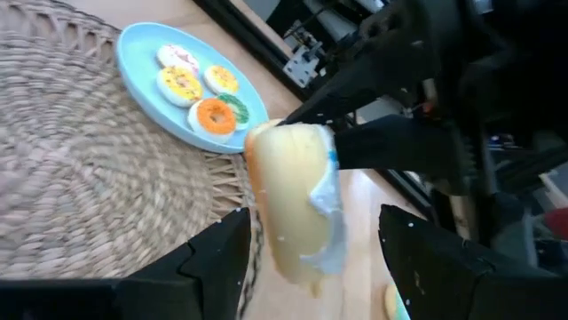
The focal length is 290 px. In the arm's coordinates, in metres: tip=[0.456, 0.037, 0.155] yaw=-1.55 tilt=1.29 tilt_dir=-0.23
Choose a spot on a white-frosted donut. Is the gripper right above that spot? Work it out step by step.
White-frosted donut: at (174, 56)
Where the gripper would land: (312, 213)
Gap right in the image: about -0.081 m
Gap up in the image: about 0.248 m
Image right, in the arm's axes = (cos(yaw), sin(yaw)) = (cos(-1.55), sin(-1.55)) = (0.021, -1.000)
Image up, in the arm's axes = (-sin(yaw), cos(yaw)) = (1.000, 0.021)
Move = gap right * image right + gap up * image up = -0.081 * (0.021, -1.000) + 0.248 * (1.000, 0.021) = (0.246, 0.086) m
Target = tip + move = (0.456, 0.037) + (0.246, 0.086) = (0.702, 0.123) m
Length of the move = sqrt(0.246^2 + 0.086^2) = 0.261 m
Lined up (within 0.02 m)? 0.261 >= 0.02, so no
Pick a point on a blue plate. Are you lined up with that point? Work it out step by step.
Blue plate: at (146, 36)
Where the gripper would land: (312, 213)
Gap right in the image: about -0.115 m
Gap up in the image: about 0.255 m
Image right, in the arm's axes = (cos(yaw), sin(yaw)) = (cos(-1.55), sin(-1.55)) = (0.021, -1.000)
Image up, in the arm's axes = (-sin(yaw), cos(yaw)) = (1.000, 0.021)
Move = gap right * image right + gap up * image up = -0.115 * (0.021, -1.000) + 0.255 * (1.000, 0.021) = (0.253, 0.120) m
Target = tip + move = (0.456, 0.037) + (0.253, 0.120) = (0.709, 0.157) m
Length of the move = sqrt(0.253^2 + 0.120^2) = 0.280 m
Lined up (within 0.02 m)? 0.280 >= 0.02, so no
